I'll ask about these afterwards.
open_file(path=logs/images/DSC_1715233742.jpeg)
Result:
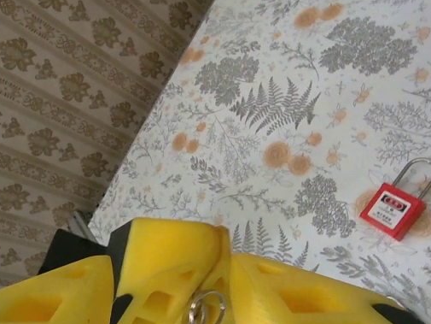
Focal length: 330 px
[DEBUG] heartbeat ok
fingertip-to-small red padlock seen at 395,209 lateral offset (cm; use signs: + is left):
-22.7
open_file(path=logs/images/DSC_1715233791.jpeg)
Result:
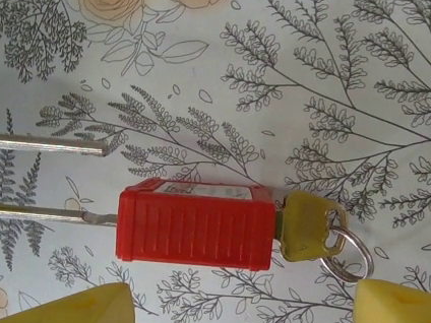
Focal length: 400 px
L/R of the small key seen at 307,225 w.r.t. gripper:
right
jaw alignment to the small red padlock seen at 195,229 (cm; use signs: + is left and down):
[1.3, -0.2]
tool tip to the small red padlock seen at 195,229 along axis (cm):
2.5
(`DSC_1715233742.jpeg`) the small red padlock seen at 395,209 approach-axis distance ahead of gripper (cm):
19.7
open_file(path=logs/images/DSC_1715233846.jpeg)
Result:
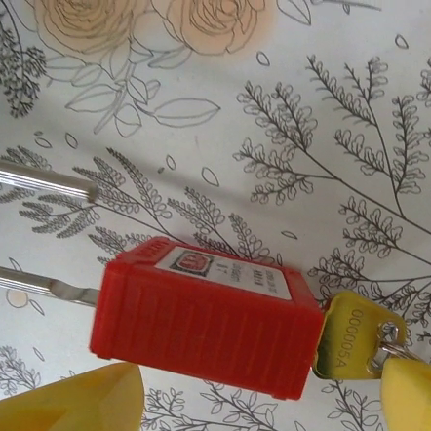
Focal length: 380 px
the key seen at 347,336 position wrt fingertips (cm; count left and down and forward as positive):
[-2.4, 0.0, 1.5]
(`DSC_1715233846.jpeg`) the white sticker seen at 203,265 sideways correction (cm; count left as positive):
1.4
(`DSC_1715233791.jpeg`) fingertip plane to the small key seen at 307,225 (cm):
3.9
